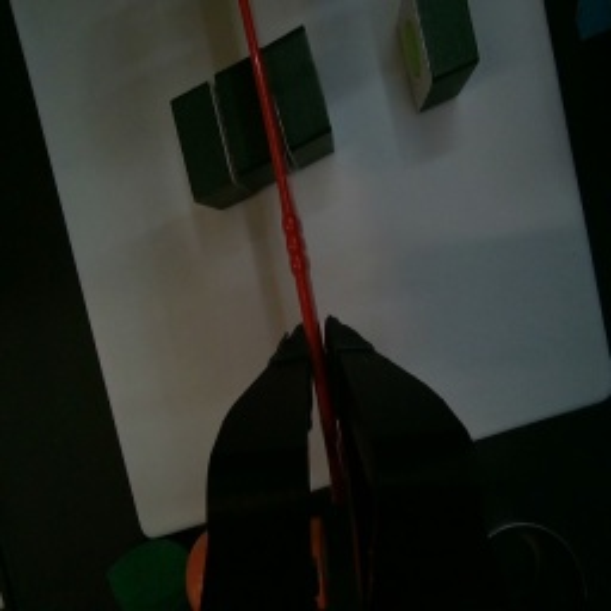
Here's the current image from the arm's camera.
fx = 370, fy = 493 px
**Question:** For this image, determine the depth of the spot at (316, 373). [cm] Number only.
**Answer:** 11.6

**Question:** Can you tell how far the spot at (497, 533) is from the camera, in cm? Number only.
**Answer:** 19.6

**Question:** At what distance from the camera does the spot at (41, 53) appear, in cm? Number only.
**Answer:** 21.4

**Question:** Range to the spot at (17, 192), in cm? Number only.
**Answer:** 22.4

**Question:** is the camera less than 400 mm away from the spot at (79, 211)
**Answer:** yes

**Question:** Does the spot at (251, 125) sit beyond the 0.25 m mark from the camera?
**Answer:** no

